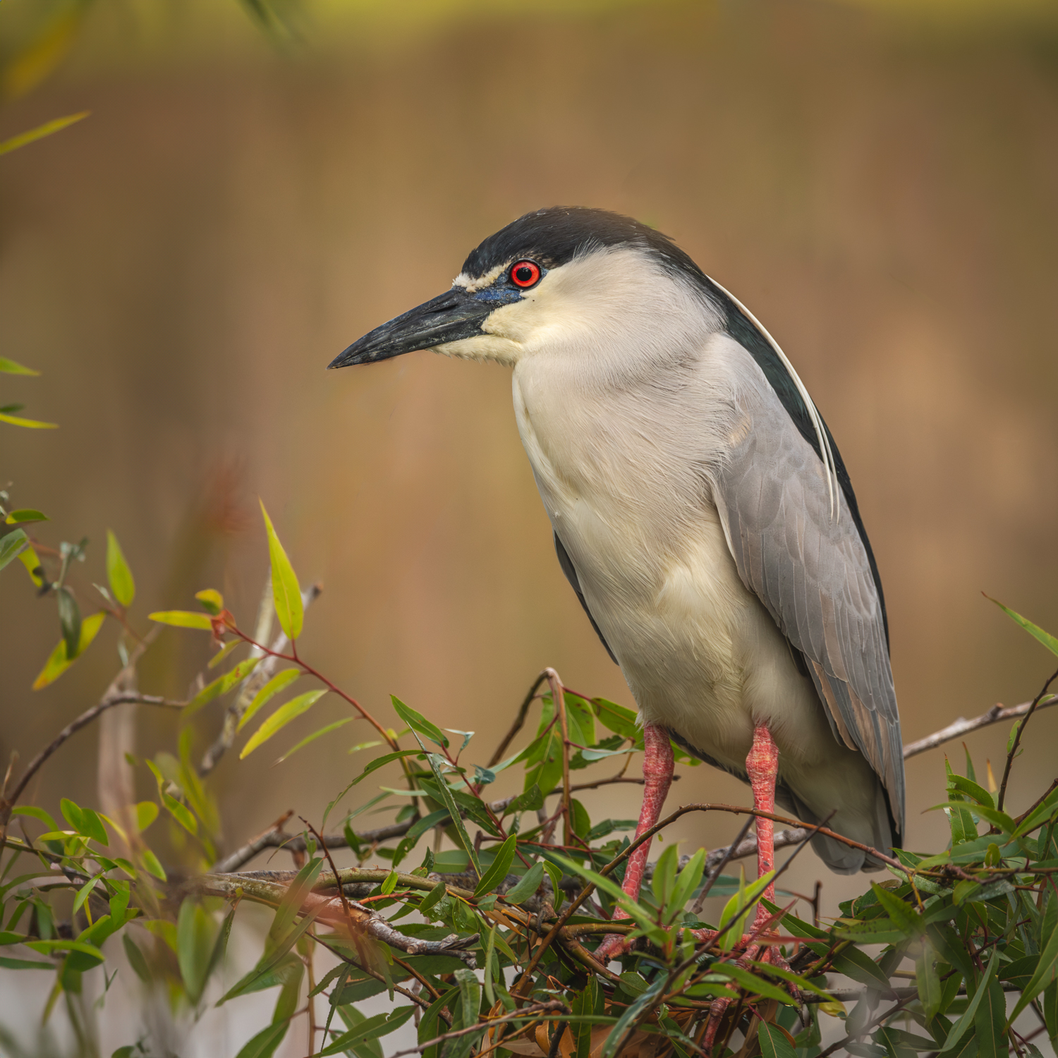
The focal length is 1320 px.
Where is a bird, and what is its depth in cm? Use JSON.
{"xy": [689, 518], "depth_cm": 65.9}
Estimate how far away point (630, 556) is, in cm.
65.8
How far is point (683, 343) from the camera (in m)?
0.675
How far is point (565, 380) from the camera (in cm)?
66.4
